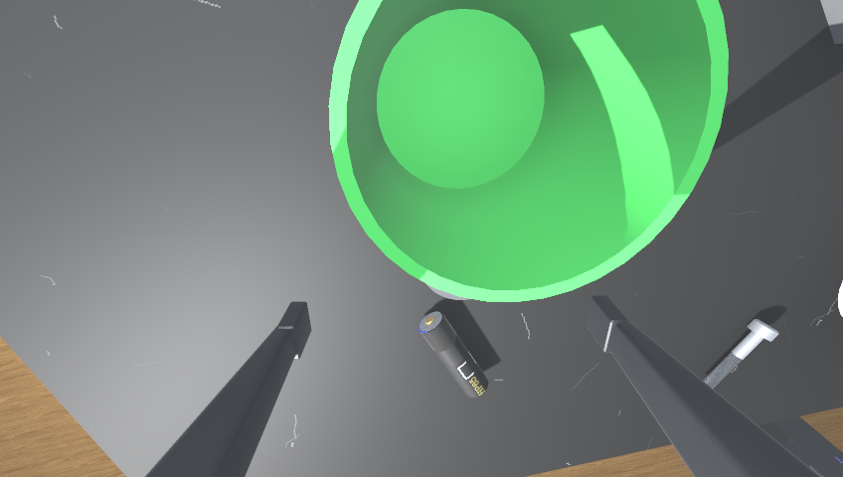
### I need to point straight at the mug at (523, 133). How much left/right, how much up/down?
Right by 32 mm and up by 57 mm

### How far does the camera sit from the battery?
179 mm

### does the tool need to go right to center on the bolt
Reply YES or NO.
YES

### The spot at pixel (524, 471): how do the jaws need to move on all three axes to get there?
Right by 57 mm, down by 156 mm and forward by 45 mm

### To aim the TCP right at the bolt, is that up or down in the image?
Down

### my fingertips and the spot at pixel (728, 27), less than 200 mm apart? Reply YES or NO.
YES

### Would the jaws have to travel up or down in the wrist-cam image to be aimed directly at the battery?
Down

